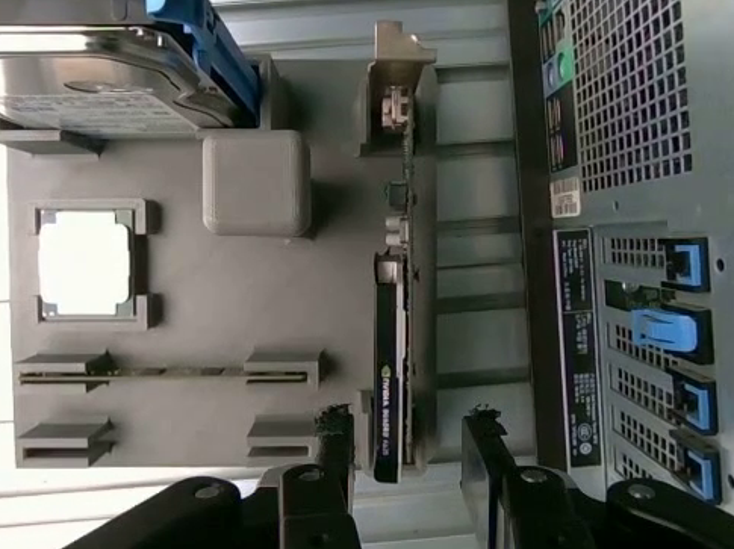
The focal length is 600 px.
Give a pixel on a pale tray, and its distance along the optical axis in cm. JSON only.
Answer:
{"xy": [226, 325], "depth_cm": 30.7}

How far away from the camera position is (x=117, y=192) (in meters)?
0.30

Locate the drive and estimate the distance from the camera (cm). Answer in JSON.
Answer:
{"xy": [59, 77], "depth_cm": 18.1}

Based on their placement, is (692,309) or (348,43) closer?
(692,309)

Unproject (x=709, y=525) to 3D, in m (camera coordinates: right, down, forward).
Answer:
(0.051, 0.037, 0.088)

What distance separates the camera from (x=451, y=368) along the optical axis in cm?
31.4

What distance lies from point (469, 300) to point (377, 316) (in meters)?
0.09

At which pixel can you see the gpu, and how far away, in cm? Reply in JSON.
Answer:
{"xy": [391, 342], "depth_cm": 23.2}

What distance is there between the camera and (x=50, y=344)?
0.30m

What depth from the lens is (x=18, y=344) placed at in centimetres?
30.7

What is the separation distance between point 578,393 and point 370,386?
0.10 metres

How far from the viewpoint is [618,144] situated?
214 mm

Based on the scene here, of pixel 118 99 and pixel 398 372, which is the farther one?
pixel 398 372

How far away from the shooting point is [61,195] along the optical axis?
0.993 ft

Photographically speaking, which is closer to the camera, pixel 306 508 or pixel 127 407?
pixel 306 508

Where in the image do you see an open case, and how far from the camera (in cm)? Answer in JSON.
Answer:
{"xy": [650, 38], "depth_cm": 18.3}

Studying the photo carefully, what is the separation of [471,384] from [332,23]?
0.20m

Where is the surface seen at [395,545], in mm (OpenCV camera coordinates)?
(15, 145, 321)

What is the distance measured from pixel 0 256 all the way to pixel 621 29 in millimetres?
309

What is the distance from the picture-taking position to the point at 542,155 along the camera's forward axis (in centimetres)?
29.0

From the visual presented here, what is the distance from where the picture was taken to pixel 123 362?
12.09 inches
